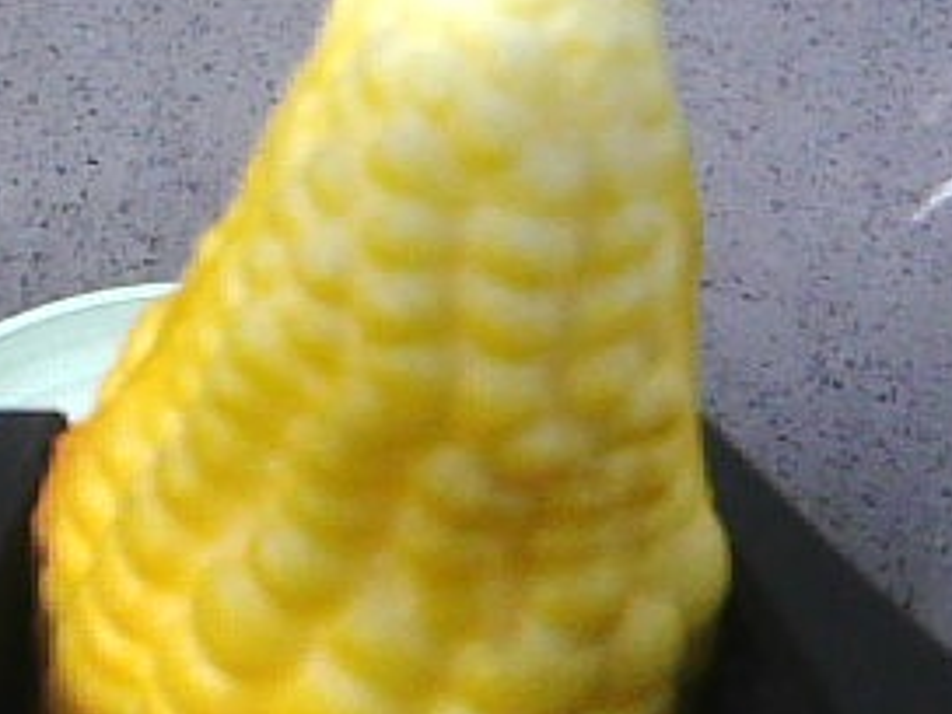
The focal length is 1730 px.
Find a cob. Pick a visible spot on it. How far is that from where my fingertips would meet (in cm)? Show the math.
Where the fingertips would meet: at (347, 540), depth ≈ 12.0 cm
Cob: at (379, 537), depth ≈ 8.5 cm
Ahead = object depth − fingertip depth = 8.5 − 12.0 = -3.5 cm
Right of the fingertips ≈ 0.2 cm
Down from the fingertips ≈ -0.9 cm
Total distance = √(ahead² + right² + down²) = √((-3.5)² + 0.2² + (-0.9)²) = 3.6 cm
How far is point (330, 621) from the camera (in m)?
0.086
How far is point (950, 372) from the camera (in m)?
0.420
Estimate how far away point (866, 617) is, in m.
0.090
